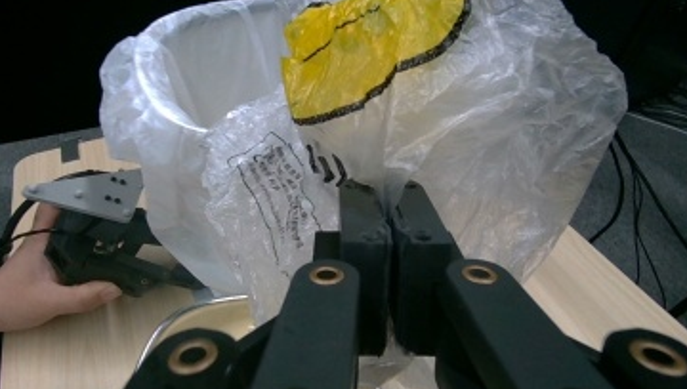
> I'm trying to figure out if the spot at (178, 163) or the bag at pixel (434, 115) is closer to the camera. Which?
The bag at pixel (434, 115)
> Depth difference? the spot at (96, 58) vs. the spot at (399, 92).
Approximately 41.2 inches
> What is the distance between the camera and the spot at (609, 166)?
Approximately 61.2 inches
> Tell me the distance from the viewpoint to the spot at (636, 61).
Approximately 59.2 inches
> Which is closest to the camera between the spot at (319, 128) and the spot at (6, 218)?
The spot at (319, 128)
